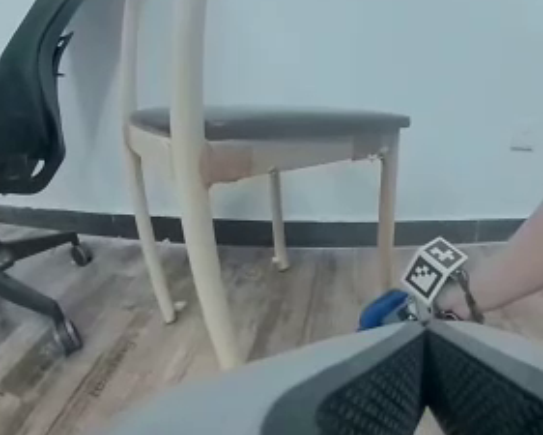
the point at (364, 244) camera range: 89.3 cm.
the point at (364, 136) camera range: 38.6 cm.
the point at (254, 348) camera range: 59.4 cm.
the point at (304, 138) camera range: 32.8 cm.
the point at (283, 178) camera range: 88.9 cm.
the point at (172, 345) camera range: 63.1 cm.
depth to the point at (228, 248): 99.1 cm.
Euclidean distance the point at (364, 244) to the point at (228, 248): 42.4 cm.
